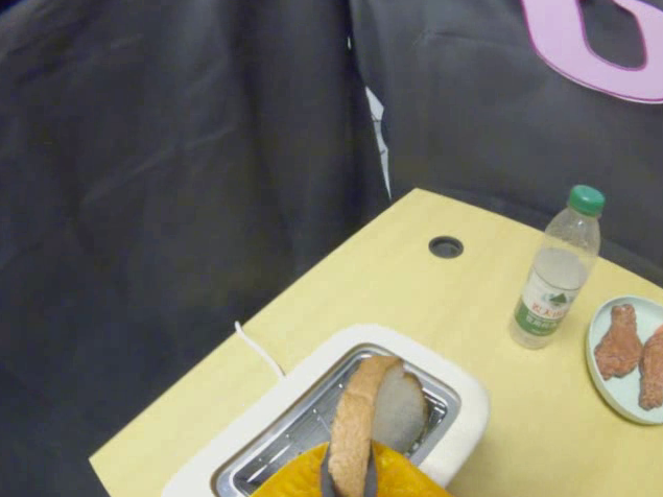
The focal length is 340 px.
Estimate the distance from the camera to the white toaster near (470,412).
15.5 centimetres
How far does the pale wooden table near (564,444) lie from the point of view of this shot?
24.0 centimetres
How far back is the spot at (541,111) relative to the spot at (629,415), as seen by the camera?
23.4 centimetres
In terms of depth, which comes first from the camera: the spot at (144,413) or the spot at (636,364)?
the spot at (636,364)
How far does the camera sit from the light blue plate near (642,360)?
27.3 centimetres
